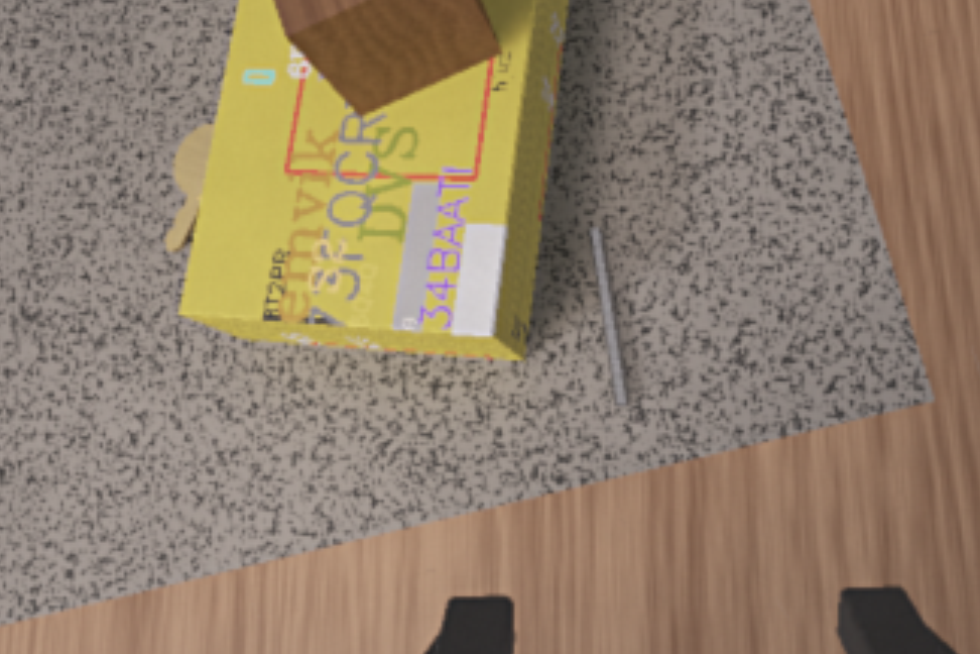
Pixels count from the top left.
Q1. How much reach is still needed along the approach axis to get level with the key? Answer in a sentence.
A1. That'd be 9.0 inches.

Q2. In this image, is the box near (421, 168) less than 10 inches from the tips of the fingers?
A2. Yes.

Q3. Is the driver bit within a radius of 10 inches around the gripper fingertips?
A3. Yes.

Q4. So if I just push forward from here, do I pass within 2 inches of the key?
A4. No.

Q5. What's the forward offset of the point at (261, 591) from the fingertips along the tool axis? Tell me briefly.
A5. 6.3 inches more.

